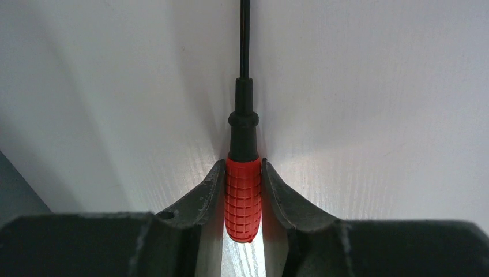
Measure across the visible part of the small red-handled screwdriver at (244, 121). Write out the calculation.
Physical span ≈ 1.6 cm
Endpoints: (228, 121), (258, 121)
Span in the image = 258 - 228 = 30 px
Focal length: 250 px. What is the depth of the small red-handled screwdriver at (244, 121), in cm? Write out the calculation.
Distance = focal length * physical span / span in the image = 250 * 1.6 / 30 = 13.3 cm
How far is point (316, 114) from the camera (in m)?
0.14
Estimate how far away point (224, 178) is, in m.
0.12
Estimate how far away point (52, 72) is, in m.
0.13
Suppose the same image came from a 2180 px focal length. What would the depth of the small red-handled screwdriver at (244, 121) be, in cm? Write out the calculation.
Distance = focal length * physical span / span in the image = 2180 * 1.6 / 30 = 116.3 cm
